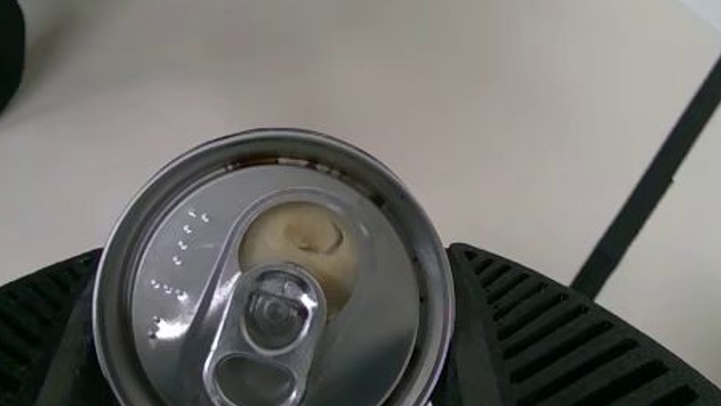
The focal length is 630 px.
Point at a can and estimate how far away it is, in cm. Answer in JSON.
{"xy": [274, 307], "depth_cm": 9.2}
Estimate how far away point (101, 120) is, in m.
0.365
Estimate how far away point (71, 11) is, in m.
0.374
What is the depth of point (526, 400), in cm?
8.0
